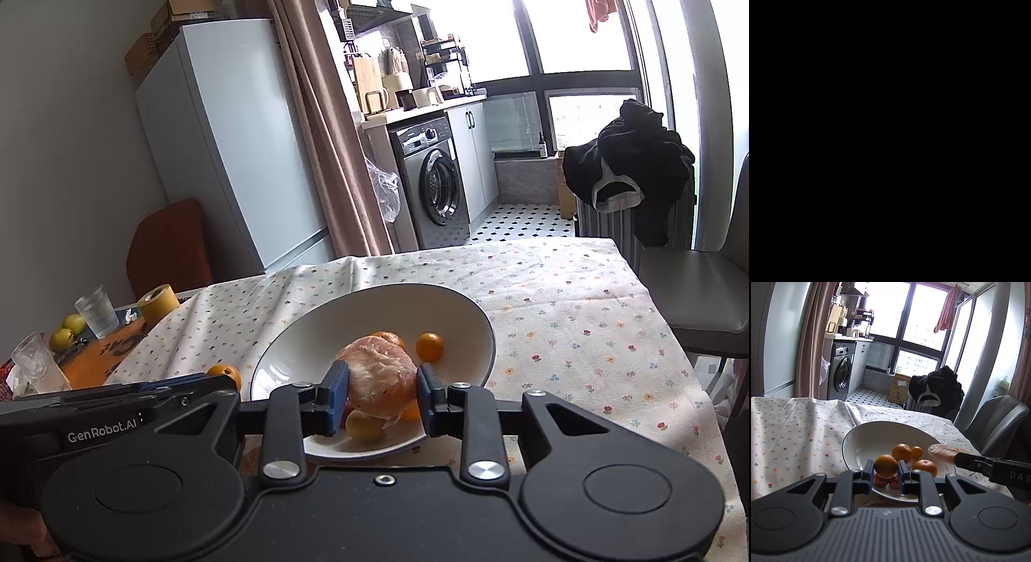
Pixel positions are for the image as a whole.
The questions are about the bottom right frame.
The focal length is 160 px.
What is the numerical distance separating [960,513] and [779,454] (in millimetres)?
288

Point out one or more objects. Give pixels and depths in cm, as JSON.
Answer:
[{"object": "orange", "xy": [886, 465], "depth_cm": 14.2}, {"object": "grey chair", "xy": [994, 420], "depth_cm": 98.6}, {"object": "white bowl", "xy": [871, 432], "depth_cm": 32.1}, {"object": "flowered tablecloth", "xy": [781, 432], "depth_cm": 27.9}]

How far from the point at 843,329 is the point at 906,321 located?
1195mm

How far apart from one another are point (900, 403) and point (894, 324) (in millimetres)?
1400

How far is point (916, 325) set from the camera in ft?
7.622

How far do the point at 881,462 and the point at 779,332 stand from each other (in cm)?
98.4

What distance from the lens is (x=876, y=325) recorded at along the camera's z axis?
245.1 cm

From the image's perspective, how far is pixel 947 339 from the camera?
90.20 inches

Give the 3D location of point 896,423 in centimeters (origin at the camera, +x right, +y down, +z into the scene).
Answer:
(1.2, 0.4, 35.7)

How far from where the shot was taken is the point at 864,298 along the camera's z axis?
218.5 cm

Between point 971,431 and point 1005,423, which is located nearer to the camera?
point 1005,423

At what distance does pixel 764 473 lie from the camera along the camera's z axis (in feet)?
0.604

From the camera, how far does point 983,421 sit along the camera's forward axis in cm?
109.3

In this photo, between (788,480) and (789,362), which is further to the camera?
(789,362)

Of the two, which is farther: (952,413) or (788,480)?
(952,413)

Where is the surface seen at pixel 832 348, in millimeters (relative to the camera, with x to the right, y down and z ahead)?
(-559, -706, 1354)

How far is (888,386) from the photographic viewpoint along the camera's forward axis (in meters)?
2.714

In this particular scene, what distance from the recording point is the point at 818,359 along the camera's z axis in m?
1.088
